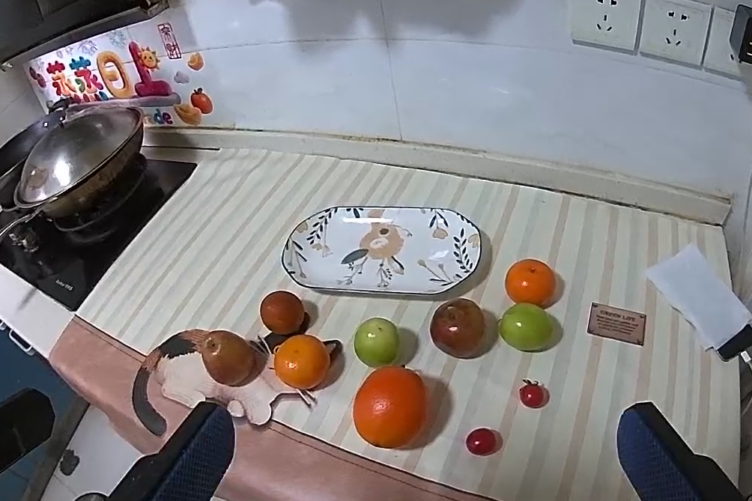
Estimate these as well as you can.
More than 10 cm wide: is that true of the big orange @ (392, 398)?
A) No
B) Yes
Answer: A)
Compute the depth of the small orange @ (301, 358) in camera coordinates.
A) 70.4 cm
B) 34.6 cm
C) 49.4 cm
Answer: C)
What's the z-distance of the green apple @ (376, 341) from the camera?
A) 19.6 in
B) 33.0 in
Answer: A)
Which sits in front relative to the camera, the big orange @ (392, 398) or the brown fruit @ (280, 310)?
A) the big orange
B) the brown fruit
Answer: A)
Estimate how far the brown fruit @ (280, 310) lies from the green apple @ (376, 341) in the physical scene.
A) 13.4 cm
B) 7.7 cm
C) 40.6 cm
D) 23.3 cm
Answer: A)
